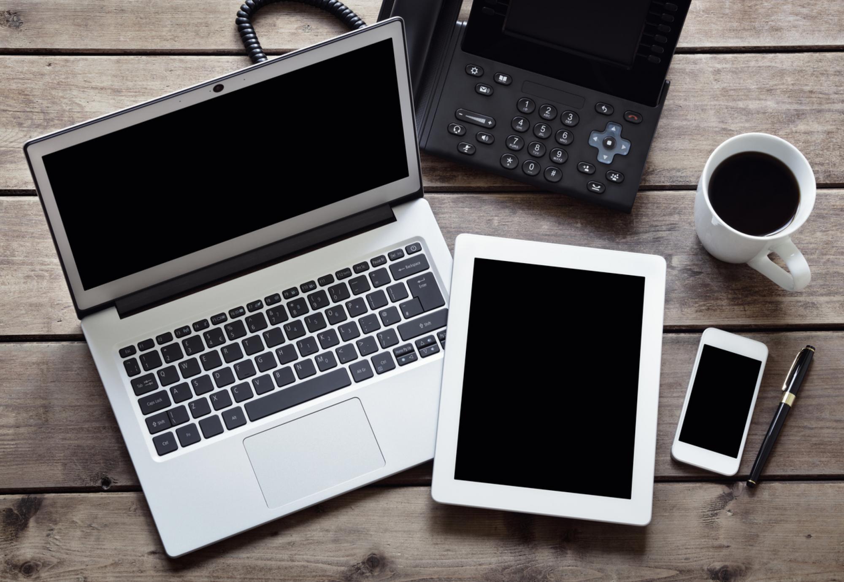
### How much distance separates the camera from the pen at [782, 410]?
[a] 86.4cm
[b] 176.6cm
a

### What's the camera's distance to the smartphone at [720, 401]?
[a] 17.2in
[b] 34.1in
b

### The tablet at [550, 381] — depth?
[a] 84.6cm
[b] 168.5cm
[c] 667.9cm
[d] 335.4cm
a

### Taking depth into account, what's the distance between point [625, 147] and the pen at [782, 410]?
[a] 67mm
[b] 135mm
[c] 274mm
c

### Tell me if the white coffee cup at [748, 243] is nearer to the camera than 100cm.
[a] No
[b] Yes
b

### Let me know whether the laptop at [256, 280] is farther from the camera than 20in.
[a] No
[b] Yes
b

